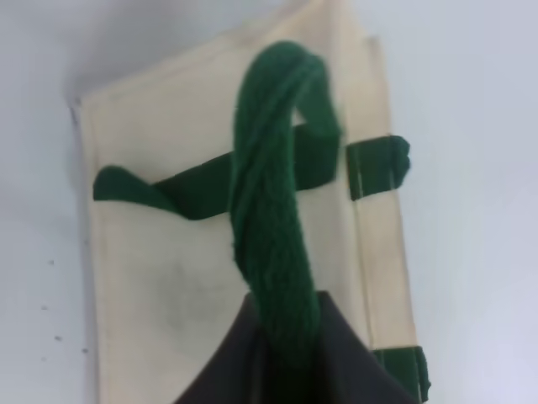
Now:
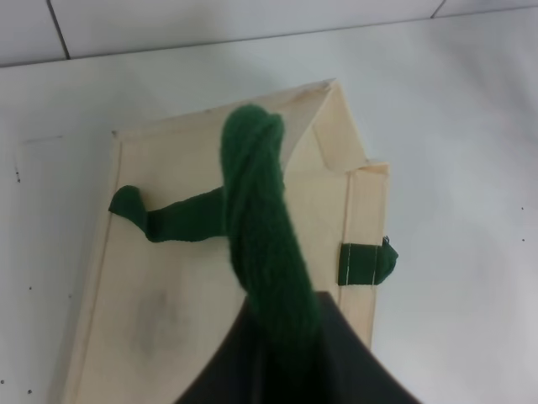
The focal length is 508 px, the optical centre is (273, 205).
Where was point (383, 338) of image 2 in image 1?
[474, 322]
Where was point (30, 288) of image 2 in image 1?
[87, 240]
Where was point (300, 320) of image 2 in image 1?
on the gripper
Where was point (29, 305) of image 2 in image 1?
[85, 258]
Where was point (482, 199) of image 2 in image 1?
out of view
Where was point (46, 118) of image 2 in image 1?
[106, 52]
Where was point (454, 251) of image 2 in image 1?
out of view
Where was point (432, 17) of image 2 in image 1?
out of view
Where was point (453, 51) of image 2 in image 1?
out of view
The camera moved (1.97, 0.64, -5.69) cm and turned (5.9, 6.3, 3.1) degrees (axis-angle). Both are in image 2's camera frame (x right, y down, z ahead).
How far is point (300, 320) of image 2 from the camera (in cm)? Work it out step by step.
Same point in image 1: it moves with the camera, so can't triangulate
Depth by eye: about 9.7 cm
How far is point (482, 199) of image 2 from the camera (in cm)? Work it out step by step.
Same point in image 1: out of view, so can't triangulate
Depth by eye: about 52.4 cm
